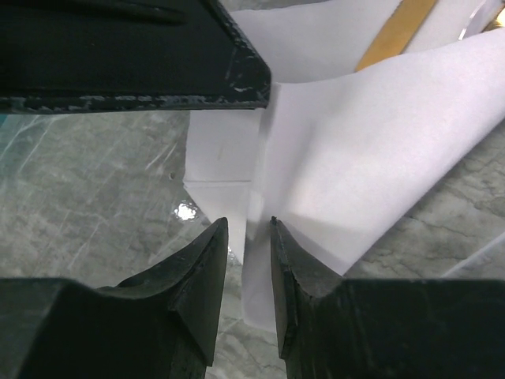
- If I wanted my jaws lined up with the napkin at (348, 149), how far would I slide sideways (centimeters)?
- 4.6 cm to the right
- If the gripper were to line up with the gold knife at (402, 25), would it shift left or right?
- Right
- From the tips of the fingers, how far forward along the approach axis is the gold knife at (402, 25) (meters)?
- 0.081 m
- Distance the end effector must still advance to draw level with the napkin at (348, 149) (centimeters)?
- 2.3 cm
